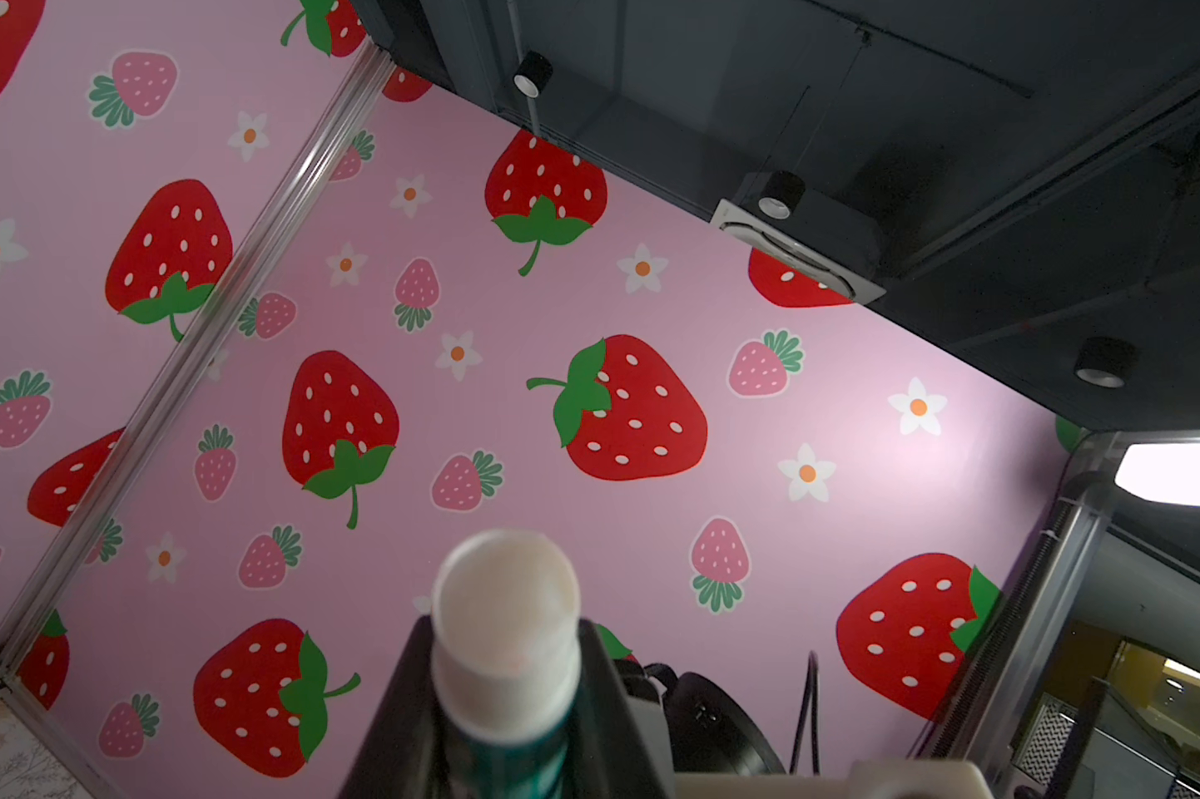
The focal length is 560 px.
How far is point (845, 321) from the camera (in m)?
0.66
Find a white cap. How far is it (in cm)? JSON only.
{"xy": [503, 663], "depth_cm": 6.3}
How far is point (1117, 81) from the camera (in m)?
1.84
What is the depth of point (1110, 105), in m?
1.83
